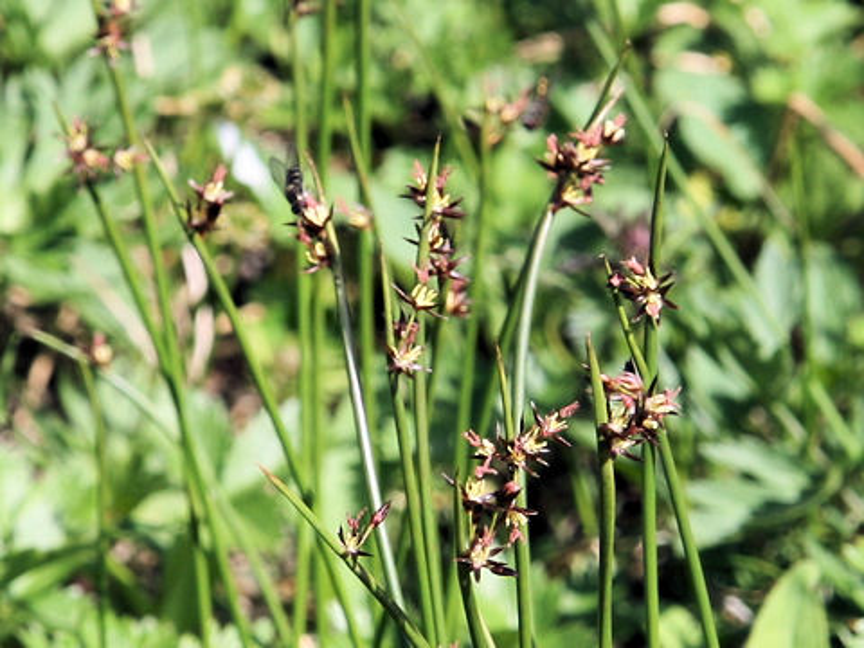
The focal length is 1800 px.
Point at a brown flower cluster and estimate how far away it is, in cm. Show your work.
Position in the image: (431, 272)
Opposite edges: (411, 375), (445, 170)
Span in the image = sqrt((445 - 411)^2 + (375 - 170)^2) = 208 px
Physical span: about 2.7 cm
Distance = focal length * physical span / span in the image = 1800 * 2.7 / 208 = 23.4 cm
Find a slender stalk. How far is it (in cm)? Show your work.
Position in the image: (398, 400)
Opposite edges: (348, 105), (431, 630)
Span in the image = sqrt((431 - 348)^2 + (630 - 105)^2) = 532 px
Physical span: about 7.2 cm
Distance = focal length * physical span / span in the image = 1800 * 7.2 / 532 = 24.4 cm
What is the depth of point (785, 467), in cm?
35.8
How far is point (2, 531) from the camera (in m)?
0.347
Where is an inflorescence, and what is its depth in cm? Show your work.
Position in the image: (504, 486)
Opposite edges: (468, 567), (537, 411)
Span in the image = sqrt((537 - 468)^2 + (567 - 411)^2) = 171 px
Physical span: about 2.1 cm
Distance = focal length * physical span / span in the image = 1800 * 2.1 / 171 = 22.1 cm
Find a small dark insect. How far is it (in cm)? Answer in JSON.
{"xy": [290, 180], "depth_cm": 23.6}
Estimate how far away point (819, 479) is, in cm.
35.7
